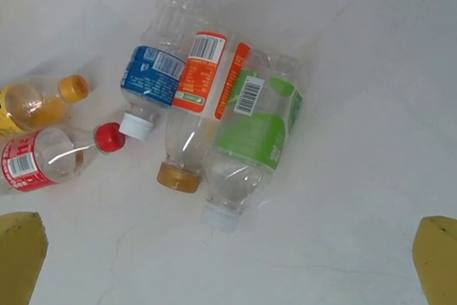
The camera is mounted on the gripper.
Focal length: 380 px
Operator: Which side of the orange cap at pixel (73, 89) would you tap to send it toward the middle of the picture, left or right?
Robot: Left
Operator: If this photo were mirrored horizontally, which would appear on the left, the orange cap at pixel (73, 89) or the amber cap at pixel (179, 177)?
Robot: The amber cap
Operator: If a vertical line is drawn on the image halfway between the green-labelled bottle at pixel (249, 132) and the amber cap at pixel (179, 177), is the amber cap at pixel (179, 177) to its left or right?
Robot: Left
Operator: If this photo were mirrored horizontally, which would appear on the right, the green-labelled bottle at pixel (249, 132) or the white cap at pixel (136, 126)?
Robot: The white cap
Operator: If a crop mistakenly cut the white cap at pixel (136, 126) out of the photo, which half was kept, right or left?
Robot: Right
